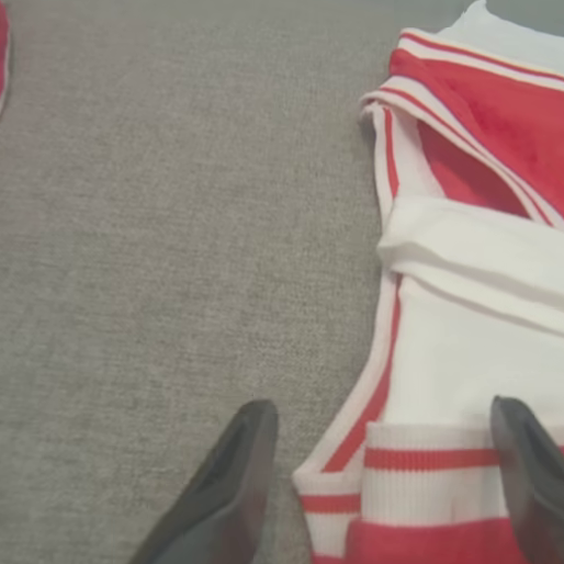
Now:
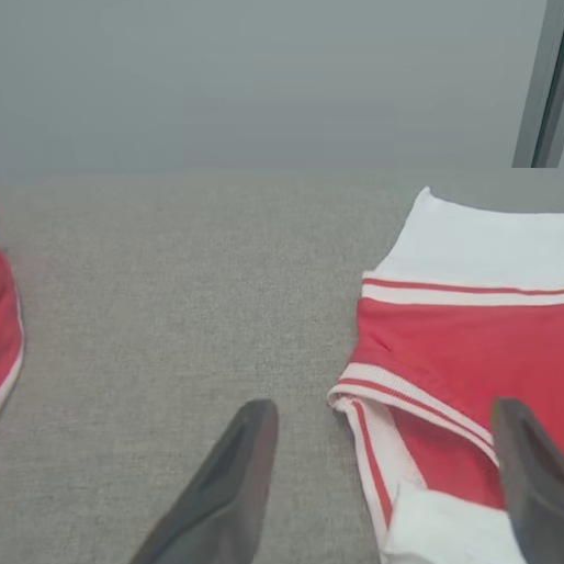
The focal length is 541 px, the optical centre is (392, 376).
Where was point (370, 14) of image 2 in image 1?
out of view
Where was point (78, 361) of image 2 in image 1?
[70, 126]
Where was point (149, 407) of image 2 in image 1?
[152, 190]
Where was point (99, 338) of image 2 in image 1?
[101, 106]
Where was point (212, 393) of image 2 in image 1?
[236, 188]
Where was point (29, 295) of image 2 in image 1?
[23, 51]
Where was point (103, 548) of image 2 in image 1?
[64, 341]
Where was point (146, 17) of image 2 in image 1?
out of view
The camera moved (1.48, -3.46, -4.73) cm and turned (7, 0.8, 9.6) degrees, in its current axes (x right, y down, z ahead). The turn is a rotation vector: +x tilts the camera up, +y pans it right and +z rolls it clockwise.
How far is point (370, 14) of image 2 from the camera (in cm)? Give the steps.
In image 1: out of view, so can't triangulate
Depth by eye ≈ 57.5 cm
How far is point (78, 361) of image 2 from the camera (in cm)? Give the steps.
In image 1: (70, 126)
Lens distortion: too large to triangulate
Depth by eye ≈ 22.5 cm
